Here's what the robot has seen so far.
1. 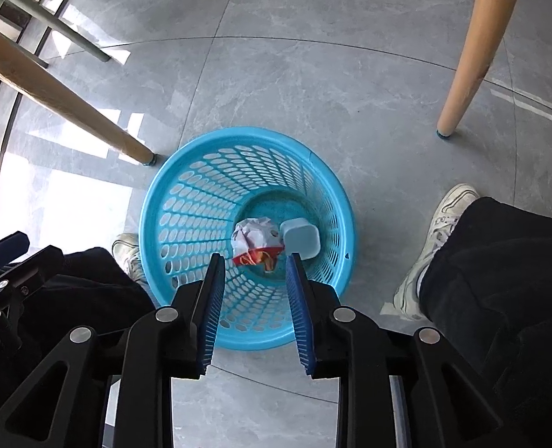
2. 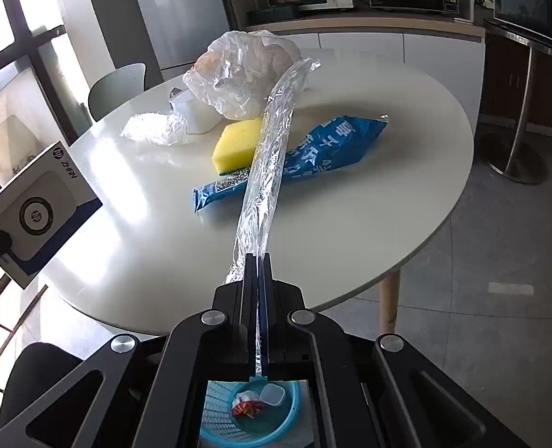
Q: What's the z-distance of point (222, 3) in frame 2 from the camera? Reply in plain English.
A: Estimated at 102.9 cm.
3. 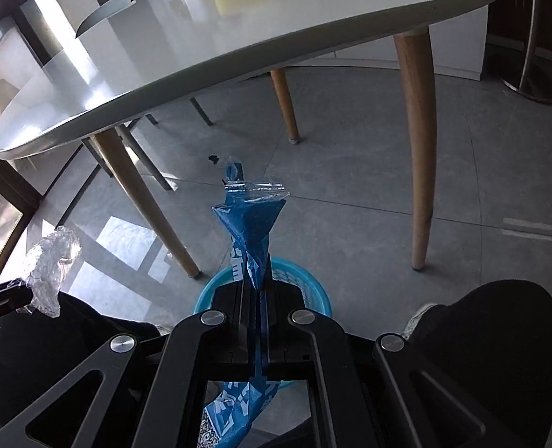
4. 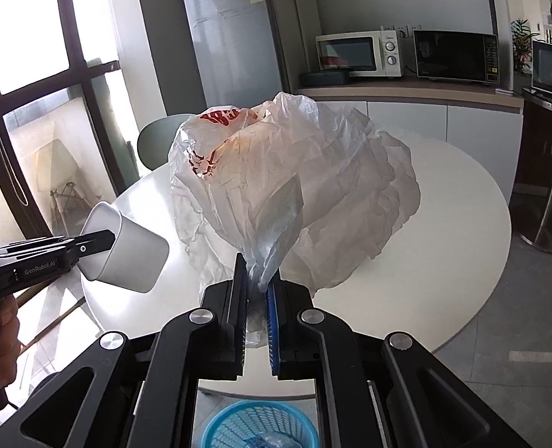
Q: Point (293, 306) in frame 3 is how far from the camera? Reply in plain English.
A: Around 9.5 cm.
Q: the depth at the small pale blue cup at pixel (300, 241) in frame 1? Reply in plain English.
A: Roughly 50.9 cm.
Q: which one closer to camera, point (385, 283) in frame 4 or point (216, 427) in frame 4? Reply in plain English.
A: Point (385, 283) in frame 4, by the look of it.
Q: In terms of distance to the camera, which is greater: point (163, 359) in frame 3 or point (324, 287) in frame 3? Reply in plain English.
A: Point (324, 287) in frame 3 is further away.
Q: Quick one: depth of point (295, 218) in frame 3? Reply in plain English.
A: Looks like 92.4 cm.
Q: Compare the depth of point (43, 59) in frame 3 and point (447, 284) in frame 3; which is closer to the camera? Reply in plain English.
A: Point (447, 284) in frame 3 sits closer.
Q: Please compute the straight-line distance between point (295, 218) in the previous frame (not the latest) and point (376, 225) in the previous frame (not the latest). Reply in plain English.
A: I'd say 25.9 cm.
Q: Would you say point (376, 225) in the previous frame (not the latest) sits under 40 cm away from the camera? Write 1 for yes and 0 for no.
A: 0
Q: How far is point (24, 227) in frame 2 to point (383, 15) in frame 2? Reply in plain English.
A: Looks like 140.9 cm.
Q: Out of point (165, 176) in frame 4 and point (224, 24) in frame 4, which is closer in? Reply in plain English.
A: It looks like point (165, 176) in frame 4 is nearer.
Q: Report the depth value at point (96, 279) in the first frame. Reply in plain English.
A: Depth: 40.9 cm.
